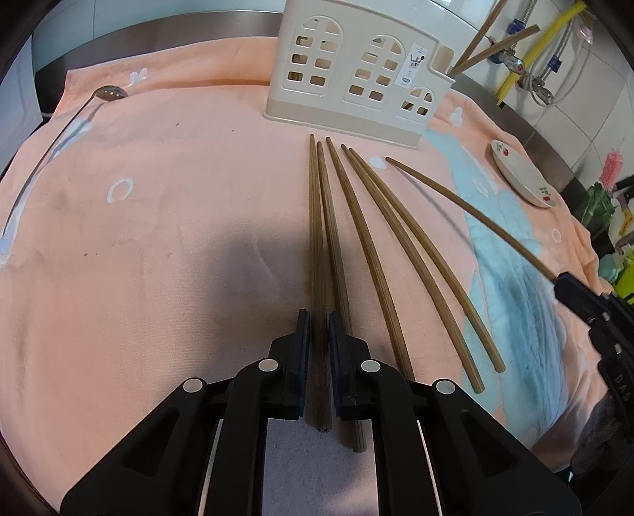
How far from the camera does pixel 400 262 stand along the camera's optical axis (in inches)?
6.47

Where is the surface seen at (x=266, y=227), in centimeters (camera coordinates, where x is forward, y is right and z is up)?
(15.2, -3.4, 1.9)

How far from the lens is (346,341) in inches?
3.64

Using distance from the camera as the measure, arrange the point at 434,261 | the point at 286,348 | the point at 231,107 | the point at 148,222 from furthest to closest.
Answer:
1. the point at 231,107
2. the point at 434,261
3. the point at 148,222
4. the point at 286,348

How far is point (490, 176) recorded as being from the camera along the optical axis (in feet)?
1.04

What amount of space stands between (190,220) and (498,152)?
546 millimetres

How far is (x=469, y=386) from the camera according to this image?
0.12 metres

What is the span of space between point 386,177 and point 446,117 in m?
0.30

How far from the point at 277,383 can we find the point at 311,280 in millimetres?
73

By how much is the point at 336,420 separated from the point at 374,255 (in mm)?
103

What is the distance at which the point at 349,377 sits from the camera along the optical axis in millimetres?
74

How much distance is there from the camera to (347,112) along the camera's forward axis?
224mm

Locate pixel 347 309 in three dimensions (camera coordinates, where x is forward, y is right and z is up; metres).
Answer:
(0.135, 0.016, -0.029)

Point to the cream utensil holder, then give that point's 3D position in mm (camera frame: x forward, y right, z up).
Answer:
(356, 75), at (185, 36, 174)

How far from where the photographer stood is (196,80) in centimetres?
23.6

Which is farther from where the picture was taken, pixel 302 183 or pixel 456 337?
pixel 302 183

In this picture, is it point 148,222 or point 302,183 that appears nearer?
point 148,222

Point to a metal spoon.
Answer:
[51, 147]

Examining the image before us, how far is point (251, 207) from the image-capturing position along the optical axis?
0.516ft
